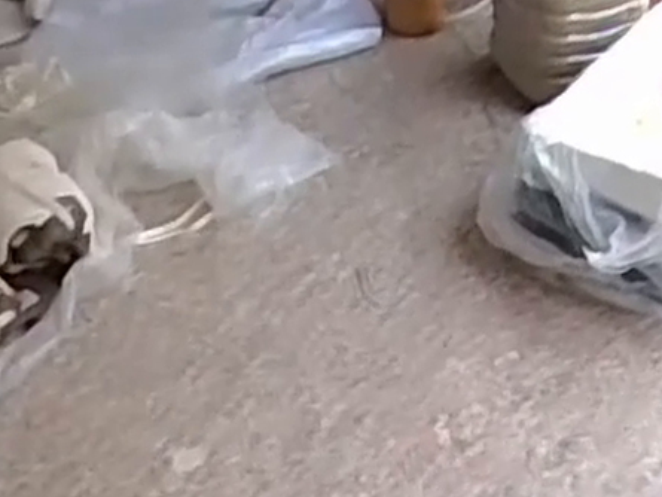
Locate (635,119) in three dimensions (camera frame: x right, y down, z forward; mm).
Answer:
(335, -141, 1215)

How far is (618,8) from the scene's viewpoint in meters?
1.400

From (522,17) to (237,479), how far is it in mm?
716

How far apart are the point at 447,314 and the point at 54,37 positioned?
0.812 m

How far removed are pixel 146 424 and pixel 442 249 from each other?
386mm

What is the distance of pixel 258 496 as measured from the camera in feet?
3.427

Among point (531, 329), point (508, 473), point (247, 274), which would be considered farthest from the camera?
point (247, 274)

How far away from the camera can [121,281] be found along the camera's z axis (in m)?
1.281

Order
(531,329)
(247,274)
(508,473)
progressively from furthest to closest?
(247,274) → (531,329) → (508,473)

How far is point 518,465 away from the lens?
40.82 inches

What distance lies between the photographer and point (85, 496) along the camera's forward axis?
3.501 feet

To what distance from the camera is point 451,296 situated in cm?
122.0

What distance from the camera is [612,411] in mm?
1075

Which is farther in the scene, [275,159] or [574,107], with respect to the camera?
[275,159]

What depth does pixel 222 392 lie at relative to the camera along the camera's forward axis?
1153mm

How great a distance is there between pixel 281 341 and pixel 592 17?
58.1 cm

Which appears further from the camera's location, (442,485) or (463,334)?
(463,334)

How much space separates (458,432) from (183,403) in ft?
0.916

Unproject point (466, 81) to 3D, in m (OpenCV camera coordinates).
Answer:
(0.191, -0.236, 1.576)

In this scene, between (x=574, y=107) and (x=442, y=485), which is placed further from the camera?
(x=574, y=107)

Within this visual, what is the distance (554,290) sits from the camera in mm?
1206

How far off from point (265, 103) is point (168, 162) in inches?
6.81

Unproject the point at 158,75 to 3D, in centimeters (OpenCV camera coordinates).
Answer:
(-22.8, -23.0, 150.6)
